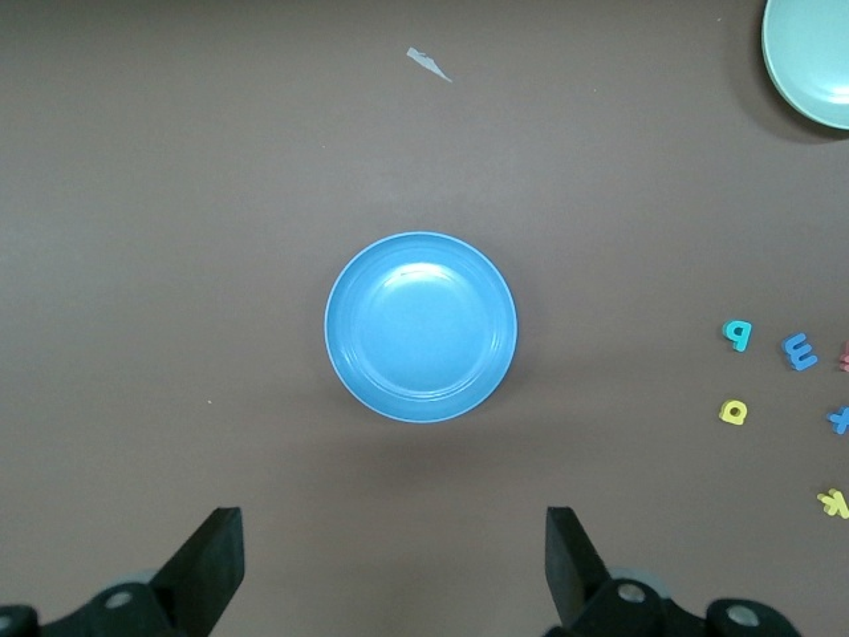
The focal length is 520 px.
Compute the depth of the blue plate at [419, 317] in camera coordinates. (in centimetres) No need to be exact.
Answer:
55 cm
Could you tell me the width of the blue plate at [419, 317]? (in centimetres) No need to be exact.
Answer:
20 cm
